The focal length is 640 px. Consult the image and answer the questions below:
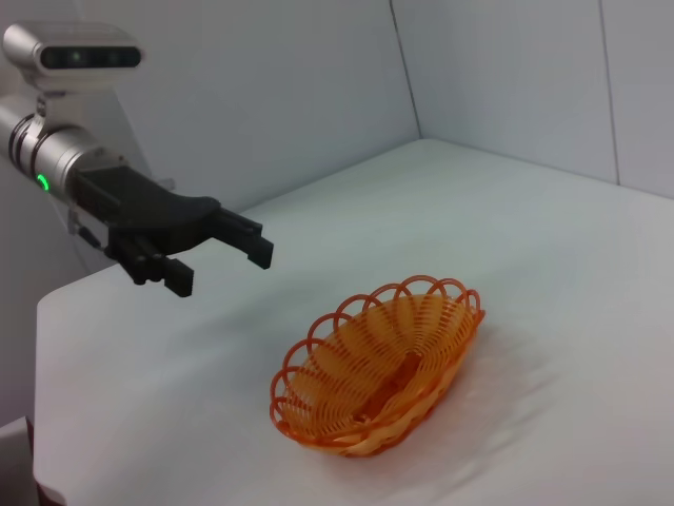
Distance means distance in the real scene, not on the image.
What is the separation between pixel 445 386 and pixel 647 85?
0.341 m

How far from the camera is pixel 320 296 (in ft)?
2.044

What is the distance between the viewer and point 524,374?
1.438 ft

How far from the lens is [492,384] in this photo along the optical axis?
439 mm

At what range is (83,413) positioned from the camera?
0.555 metres

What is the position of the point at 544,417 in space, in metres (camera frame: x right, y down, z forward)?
(0.124, 0.101, 0.398)

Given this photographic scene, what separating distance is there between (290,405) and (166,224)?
0.155 metres

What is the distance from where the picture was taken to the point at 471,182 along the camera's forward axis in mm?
776

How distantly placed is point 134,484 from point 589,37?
544mm

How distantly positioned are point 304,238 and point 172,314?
0.181 metres

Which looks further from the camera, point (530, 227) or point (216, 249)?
point (216, 249)

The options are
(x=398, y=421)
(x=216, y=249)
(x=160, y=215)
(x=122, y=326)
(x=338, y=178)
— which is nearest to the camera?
(x=398, y=421)

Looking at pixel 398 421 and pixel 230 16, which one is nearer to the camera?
pixel 398 421

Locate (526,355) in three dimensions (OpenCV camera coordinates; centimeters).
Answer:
(13.0, 7.2, 45.6)

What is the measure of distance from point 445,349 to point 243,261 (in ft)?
1.166

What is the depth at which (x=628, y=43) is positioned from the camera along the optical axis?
0.564 meters

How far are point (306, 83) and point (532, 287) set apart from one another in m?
0.504

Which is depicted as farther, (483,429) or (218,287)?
(218,287)

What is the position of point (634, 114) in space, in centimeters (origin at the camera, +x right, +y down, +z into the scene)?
(26.7, -12.9, 59.3)

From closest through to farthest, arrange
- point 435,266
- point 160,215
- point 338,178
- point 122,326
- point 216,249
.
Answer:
point 160,215, point 435,266, point 122,326, point 216,249, point 338,178

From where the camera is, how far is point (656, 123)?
575mm

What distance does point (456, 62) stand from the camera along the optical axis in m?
0.820

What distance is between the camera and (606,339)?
448 mm
